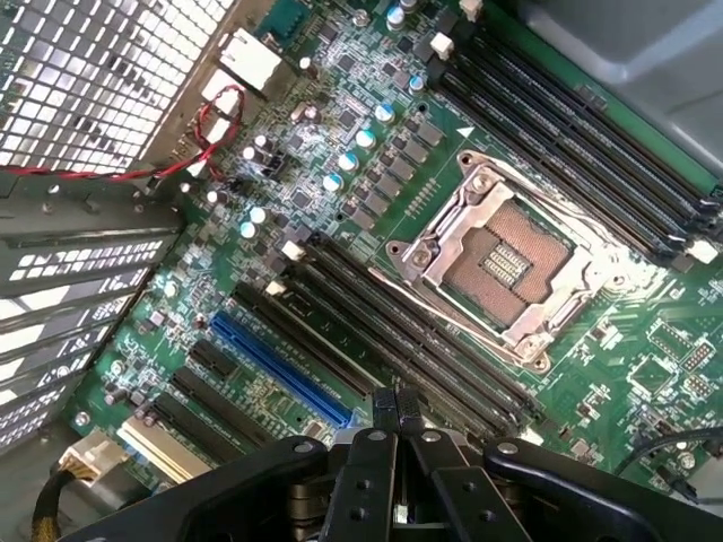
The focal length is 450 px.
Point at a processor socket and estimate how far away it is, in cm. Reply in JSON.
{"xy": [508, 264], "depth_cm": 21.8}
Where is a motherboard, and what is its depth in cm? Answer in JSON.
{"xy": [445, 219], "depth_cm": 21.6}
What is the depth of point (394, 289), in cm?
22.6
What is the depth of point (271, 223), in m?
0.232
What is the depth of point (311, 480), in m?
0.099
